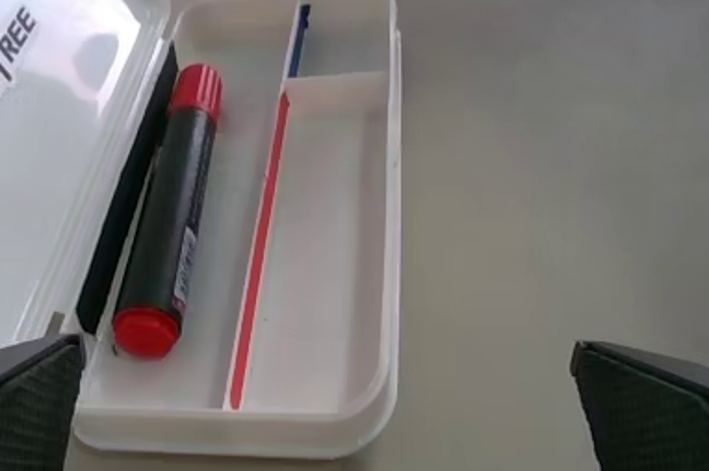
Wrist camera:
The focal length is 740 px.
<question>What distance separates the red marker from the camera?
[A] 11.4 cm [B] 22.5 cm</question>
<answer>[B]</answer>
<question>Can I get the width of the red marker? (Unit: centimeters)</question>
<answer>1.7 cm</answer>
